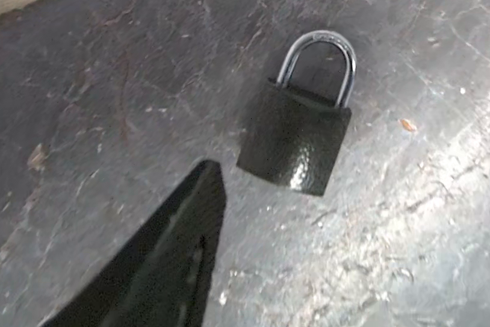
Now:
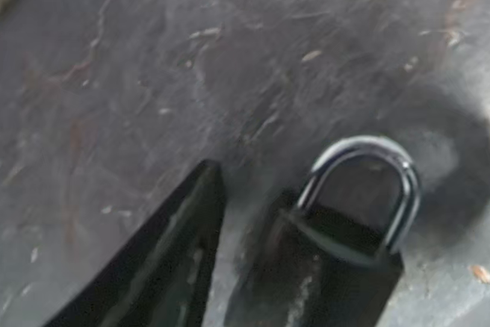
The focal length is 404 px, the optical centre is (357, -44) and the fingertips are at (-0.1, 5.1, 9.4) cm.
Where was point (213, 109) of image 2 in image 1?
[218, 30]
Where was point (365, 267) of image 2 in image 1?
[328, 112]
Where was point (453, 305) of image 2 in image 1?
[392, 148]
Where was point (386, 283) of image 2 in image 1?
[340, 121]
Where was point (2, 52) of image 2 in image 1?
[73, 8]
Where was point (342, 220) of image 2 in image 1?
[309, 93]
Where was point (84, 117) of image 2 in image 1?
[131, 46]
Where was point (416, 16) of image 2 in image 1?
out of view
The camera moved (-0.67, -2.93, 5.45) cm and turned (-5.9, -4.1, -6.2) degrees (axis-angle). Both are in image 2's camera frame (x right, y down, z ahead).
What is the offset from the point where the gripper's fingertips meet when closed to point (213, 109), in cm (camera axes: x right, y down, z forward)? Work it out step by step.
In image 1: (218, 30)
Lens distortion: small
Without the rotation = (218, 30) rotated by (5.9, 4.1, 6.2) degrees = (246, -27)
Parallax in y = -27 − 109 = -136 px
Pixels from centre = -27 − (-44) = 17 px
Depth = (focal length × move down − pixels from centre × move ahead) / parallax = (404 × (-2.93) − 17 × 5.45) / (-136) = (-1183.72 − 92.65) / (-136) = -1276.37 / (-136) = 9.4 cm
Right of the camera ≈ -3.3 cm
Down from the camera ≈ 3.3 cm
From the fingertips = (right, down, depth) − fingertips = (-3.3, 3.3, 9.4) − (-0.1, 5.1, 9.4) = (-3.2, -1.8, 0.0) cm
Between the fingers? maybe
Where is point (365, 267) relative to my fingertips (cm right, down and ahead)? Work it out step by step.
In image 1: (328, 112)
Lens distortion: small
Without the rotation = (328, 112) rotated by (5.9, 4.1, 6.2) degrees = (344, 63)
Parallax in y = 63 − 267 = -204 px
Pixels from centre = 63 − (-44) = 107 px
Depth = (focal length × move down − pixels from centre × move ahead) / parallax = (404 × (-2.93) − 107 × 5.45) / (-204) = (-1183.72 − 583.15) / (-204) = -1766.87 / (-204) = 8.7 cm
Right of the camera ≈ 0.2 cm
Down from the camera ≈ 6.3 cm
From the fingertips = (right, down, depth) − fingertips = (0.2, 6.3, 8.7) − (-0.1, 5.1, 9.4) = (0.3, 1.2, -0.7) cm
Between the fingers? yes
